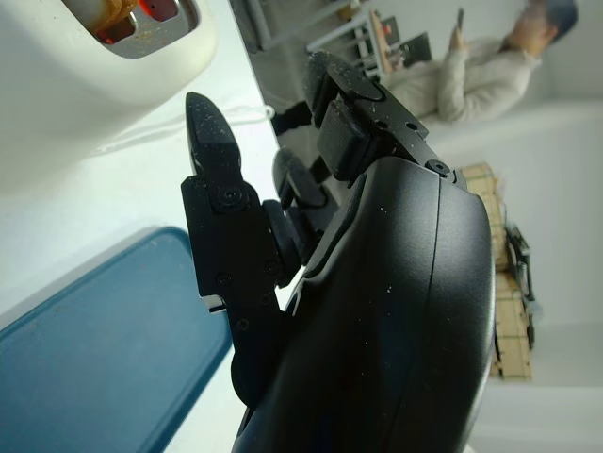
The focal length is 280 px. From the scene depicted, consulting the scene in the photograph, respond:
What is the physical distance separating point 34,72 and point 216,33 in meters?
0.106

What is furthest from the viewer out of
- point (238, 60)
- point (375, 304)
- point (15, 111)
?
point (238, 60)

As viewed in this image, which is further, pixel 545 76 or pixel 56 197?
pixel 545 76

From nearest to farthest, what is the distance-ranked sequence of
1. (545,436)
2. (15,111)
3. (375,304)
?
1. (375,304)
2. (15,111)
3. (545,436)

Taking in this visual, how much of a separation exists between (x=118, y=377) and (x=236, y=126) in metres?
0.340

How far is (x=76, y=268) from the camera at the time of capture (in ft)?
0.721

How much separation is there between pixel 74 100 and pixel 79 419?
0.724 feet

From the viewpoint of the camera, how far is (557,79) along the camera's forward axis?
2.209 meters

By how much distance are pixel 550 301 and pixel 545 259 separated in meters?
0.370

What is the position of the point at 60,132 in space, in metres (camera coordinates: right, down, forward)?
(-0.111, -0.043, 0.136)

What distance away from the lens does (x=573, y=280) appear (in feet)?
7.267

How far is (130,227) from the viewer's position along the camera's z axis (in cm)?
26.2

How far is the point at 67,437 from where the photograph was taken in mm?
191

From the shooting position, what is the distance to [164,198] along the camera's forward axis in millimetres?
299

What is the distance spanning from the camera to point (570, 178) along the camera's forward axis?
2.105 m

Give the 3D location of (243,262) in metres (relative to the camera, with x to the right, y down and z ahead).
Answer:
(-0.013, 0.011, 0.076)

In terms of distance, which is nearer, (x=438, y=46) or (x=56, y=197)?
(x=56, y=197)

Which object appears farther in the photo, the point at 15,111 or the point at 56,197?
the point at 56,197

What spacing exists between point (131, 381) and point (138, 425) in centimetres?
3.6

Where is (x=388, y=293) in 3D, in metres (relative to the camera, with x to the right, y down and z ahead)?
(0.021, 0.016, 0.061)

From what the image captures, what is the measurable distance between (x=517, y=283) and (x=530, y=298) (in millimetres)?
209

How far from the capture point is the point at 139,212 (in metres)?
0.272

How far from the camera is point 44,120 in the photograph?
0.125 m
